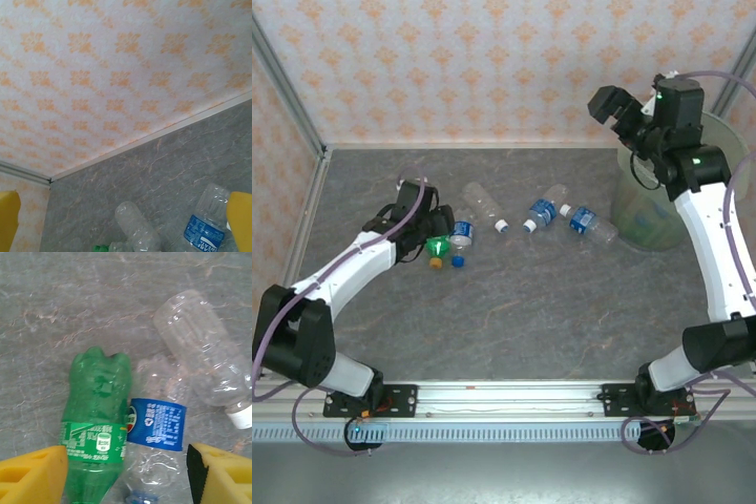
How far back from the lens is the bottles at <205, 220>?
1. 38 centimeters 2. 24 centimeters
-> 1
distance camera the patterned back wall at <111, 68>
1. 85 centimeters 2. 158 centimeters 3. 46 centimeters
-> 3
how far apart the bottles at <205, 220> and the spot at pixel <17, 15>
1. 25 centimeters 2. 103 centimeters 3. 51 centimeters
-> 3
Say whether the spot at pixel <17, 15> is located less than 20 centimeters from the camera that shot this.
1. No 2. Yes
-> 1
